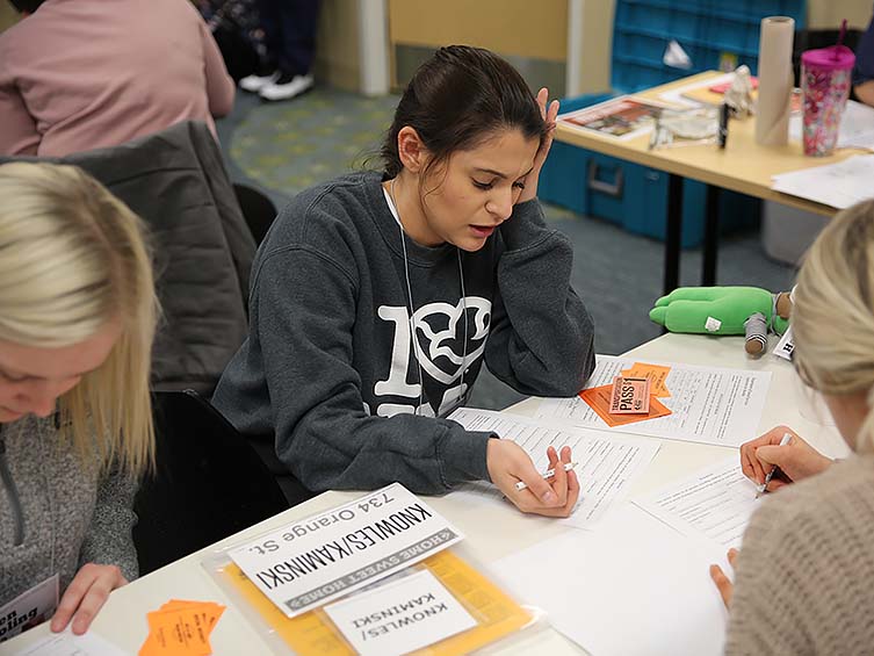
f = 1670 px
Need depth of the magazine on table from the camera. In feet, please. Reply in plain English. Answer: Somewhere near 10.7 feet.
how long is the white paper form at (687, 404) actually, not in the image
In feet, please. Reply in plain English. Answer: Estimated 1.0 feet.
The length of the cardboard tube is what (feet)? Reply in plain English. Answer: Around 0.8 feet long.
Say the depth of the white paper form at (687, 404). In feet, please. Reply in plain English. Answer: That's 7.6 feet.
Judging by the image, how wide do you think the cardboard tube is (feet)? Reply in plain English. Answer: Somewhere near 0.2 feet.
